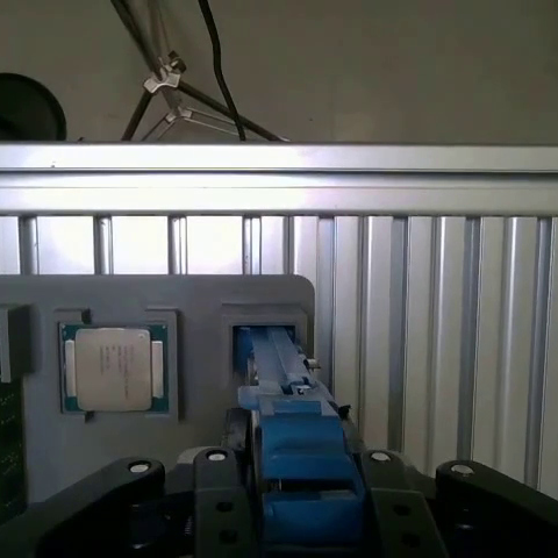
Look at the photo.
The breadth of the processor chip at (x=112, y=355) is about 38 mm.
